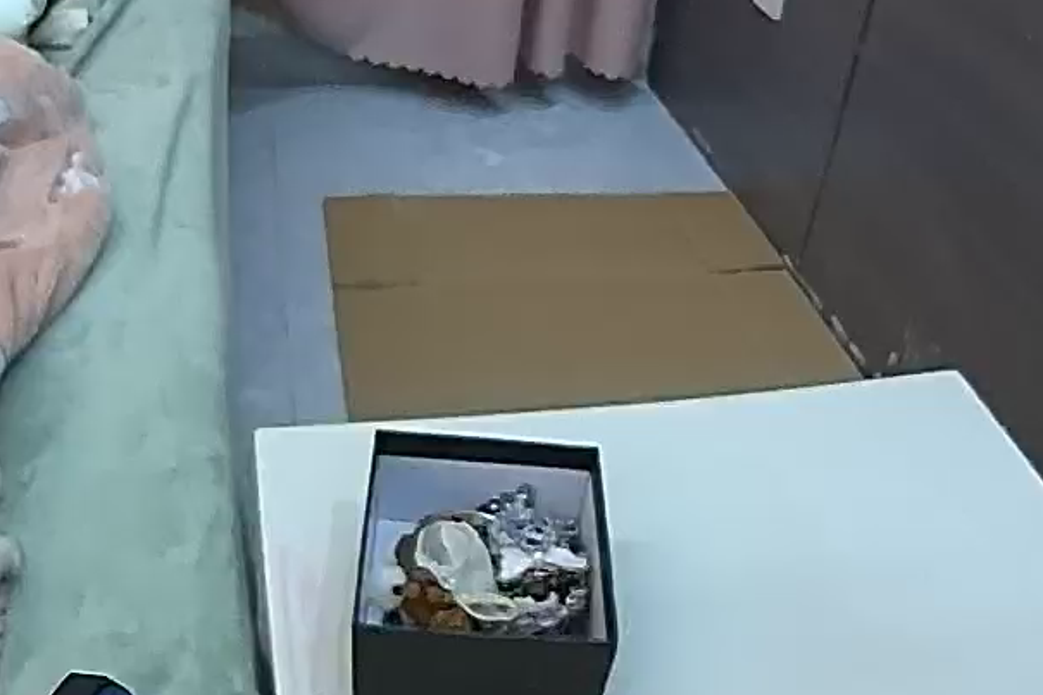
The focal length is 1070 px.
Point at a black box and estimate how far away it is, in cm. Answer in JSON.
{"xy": [407, 669], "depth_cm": 40.2}
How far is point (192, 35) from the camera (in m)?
0.954
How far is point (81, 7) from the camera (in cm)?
92.6
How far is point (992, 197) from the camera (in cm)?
111.4
